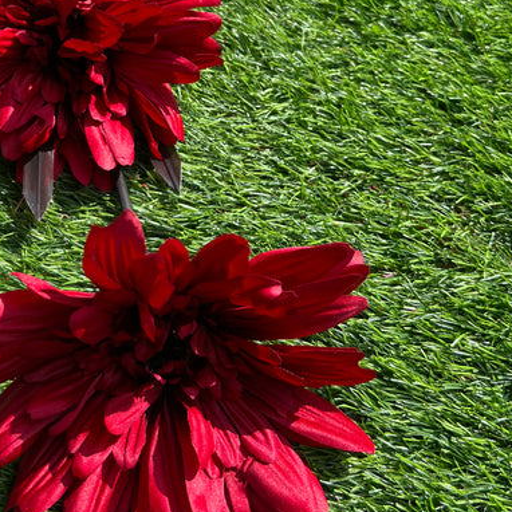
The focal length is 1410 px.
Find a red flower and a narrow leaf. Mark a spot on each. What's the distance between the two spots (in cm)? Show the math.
Red flower: at (168, 392), depth ≈ 50.1 cm
Narrow leaf: at (38, 181), depth ≈ 58.5 cm
Difference in the image plane ≈ 9.1 cm
Depth difference = 58.5 − 50.1 = 8.4 cm
Total distance = √(difference in the image plane² + depth difference²) = √(9.1² + 8.4²) = 12.4 cm
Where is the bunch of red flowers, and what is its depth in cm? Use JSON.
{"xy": [166, 316], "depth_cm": 49.3}
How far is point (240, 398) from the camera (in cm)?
50.0
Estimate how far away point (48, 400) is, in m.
0.49
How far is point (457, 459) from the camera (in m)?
0.54
